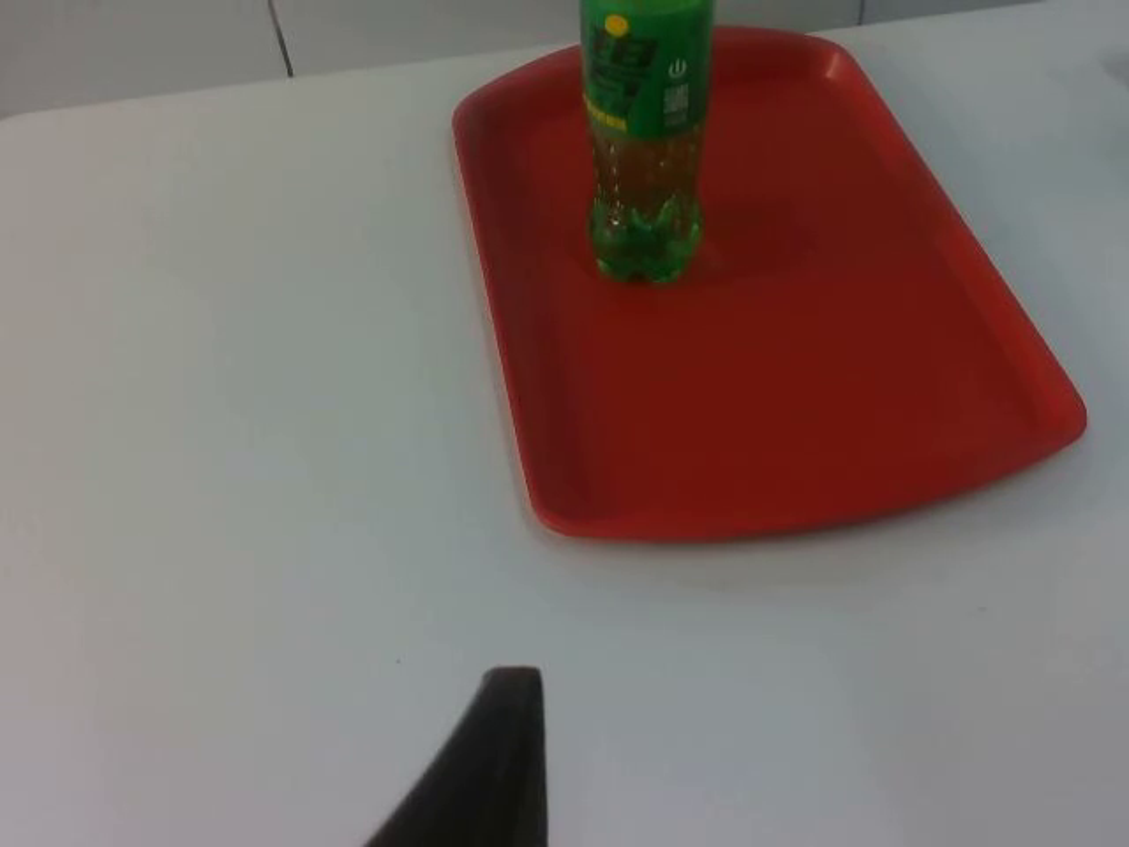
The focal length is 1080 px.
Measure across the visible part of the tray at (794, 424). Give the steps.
Real size: about 25.9 cm
Opposite edges: (494, 332), (970, 230)
Size in the image = sqrt((970 - 494)^2 + (332 - 230)^2) = 487 px
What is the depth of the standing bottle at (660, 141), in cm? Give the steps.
Real size: about 5.2 cm
Opposite edges: (591, 141), (701, 141)
Size in the image = 701 - 591 = 110 px
Distance = focal length * real size / size in the image = 1080 * 5.2 / 110 = 51.1 cm
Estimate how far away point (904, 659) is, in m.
0.433
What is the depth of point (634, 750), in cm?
41.3
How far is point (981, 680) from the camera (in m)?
0.426
